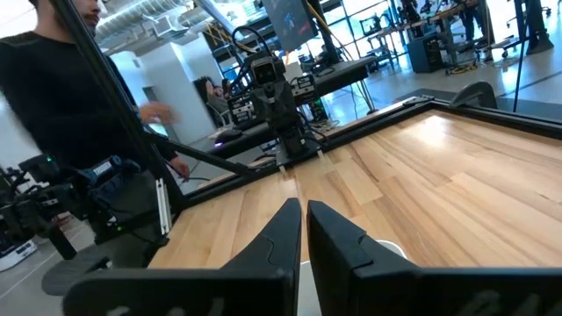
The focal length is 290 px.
Question: Out of pixel (497,179) and pixel (477,57), which one is the farther away?
[A] pixel (497,179)
[B] pixel (477,57)
Answer: B

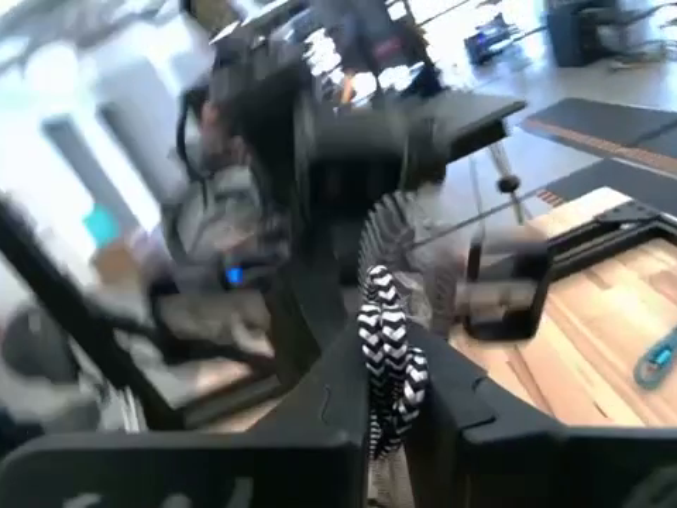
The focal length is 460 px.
Question: Out of pixel (636,95) and pixel (556,171), which one is the farther away?
[A] pixel (556,171)
[B] pixel (636,95)
Answer: B

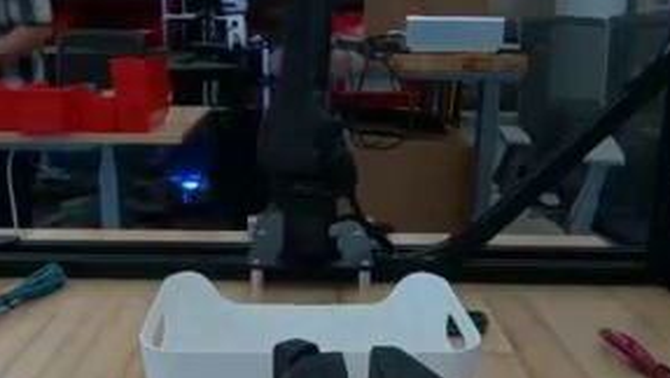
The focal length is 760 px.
Question: Out of pixel (440,127) and pixel (556,3), which one is the farther away?
[A] pixel (440,127)
[B] pixel (556,3)
Answer: B

